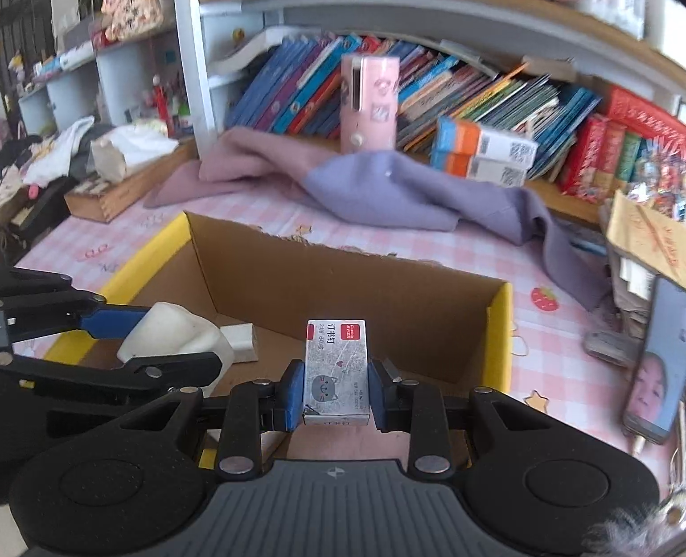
Operator: The spot at pixel (316, 54) is it farther from camera than the spot at pixel (272, 423)?
[A] No
[B] Yes
Robot: [B] Yes
Operator: Find the real distance, not the image one, between the spot at pixel (352, 353) and the spot at pixel (316, 54).
[A] 947 mm
[B] 526 mm
[C] 162 mm
[D] 292 mm
Robot: [B] 526 mm
Operator: The spot at pixel (498, 270) is less than 230 mm from camera, true?
[A] No
[B] Yes
Robot: [A] No
Operator: The spot at pixel (293, 205) — depth?
[A] 468 mm
[B] 217 mm
[C] 101 mm
Robot: [A] 468 mm
Operator: What's the distance to the spot at pixel (610, 194) from the camera position?
[A] 3185 mm
[B] 853 mm
[C] 442 mm
[D] 1648 mm
Robot: [C] 442 mm
Operator: Estimate the distance from the camera to the spot at pixel (503, 379).
[A] 137 mm
[B] 251 mm
Robot: [A] 137 mm
Operator: what is distance of the spot at pixel (352, 353) to the camera
[A] 542 mm
[B] 350 mm
[C] 146 mm
[D] 226 mm
Robot: [C] 146 mm
